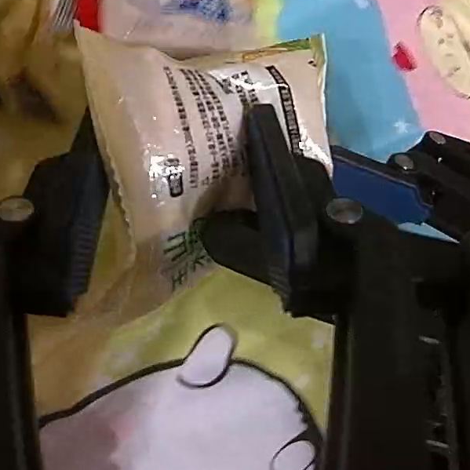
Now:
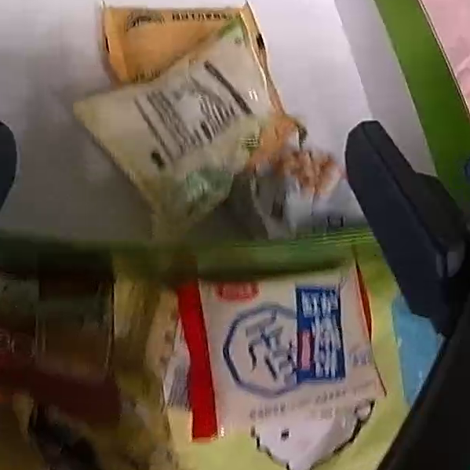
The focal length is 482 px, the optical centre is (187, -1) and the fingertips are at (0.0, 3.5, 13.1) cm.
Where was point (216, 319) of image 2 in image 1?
out of view
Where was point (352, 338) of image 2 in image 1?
out of view
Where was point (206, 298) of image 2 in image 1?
out of view
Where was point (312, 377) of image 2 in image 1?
[194, 10]
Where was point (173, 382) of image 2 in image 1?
out of view
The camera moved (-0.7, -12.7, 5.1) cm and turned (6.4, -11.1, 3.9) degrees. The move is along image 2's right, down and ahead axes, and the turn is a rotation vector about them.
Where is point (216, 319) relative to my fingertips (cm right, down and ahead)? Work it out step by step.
Match in image 1: out of view, so can't triangulate
Depth ~ 15.8 cm
Right of the camera ~ 1.1 cm
Down from the camera ~ 12.5 cm
Offset = (right, down, depth) - fingertips = (1.1, 12.5, 15.8) - (0.0, 3.5, 13.1) = (1.1, 9.0, 2.7) cm
Between the fingers? no
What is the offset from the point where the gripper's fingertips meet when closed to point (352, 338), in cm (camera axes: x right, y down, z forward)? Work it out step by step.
Match in image 1: out of view, so can't triangulate
Depth ~ 16.3 cm
Right of the camera ~ 7.2 cm
Down from the camera ~ 14.8 cm
Offset = (right, down, depth) - fingertips = (7.2, 14.8, 16.3) - (0.0, 3.5, 13.1) = (7.2, 11.3, 3.2) cm
Between the fingers? no
